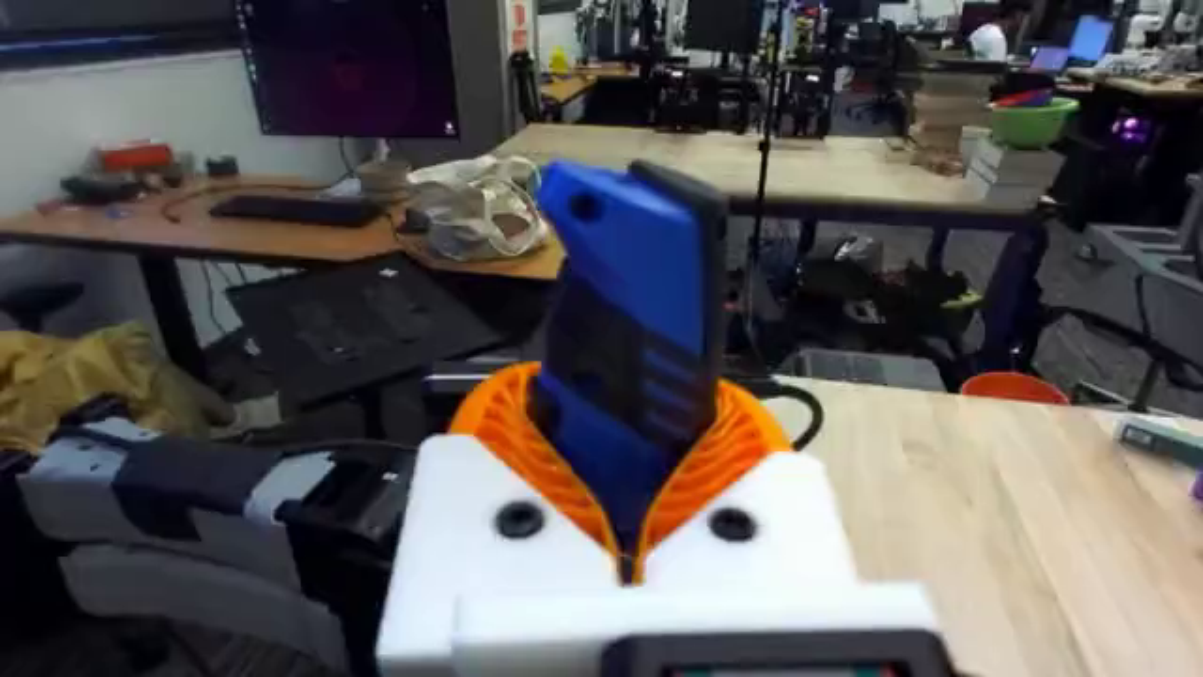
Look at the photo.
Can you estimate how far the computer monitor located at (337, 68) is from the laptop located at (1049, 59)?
approximately 437.7 cm
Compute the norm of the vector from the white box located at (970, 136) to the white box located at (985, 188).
approximately 25.6 cm
